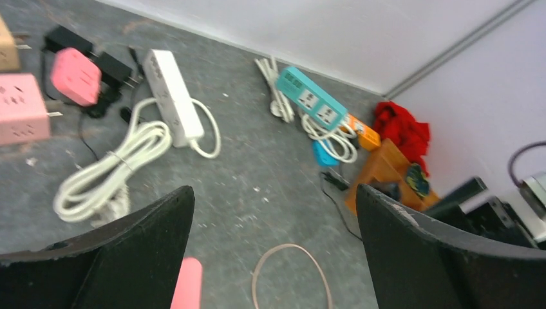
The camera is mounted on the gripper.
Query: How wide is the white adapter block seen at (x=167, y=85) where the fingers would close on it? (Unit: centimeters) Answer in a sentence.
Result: The span of the white adapter block seen at (x=167, y=85) from edge to edge is 5.5 cm.
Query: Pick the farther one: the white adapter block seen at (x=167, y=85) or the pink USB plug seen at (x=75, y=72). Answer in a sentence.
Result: From the camera's viewpoint, the farther of the white adapter block seen at (x=167, y=85) and the pink USB plug seen at (x=75, y=72) is the white adapter block.
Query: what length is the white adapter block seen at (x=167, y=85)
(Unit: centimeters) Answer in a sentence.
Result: The longest visible dimension of the white adapter block seen at (x=167, y=85) is 15.7 cm.
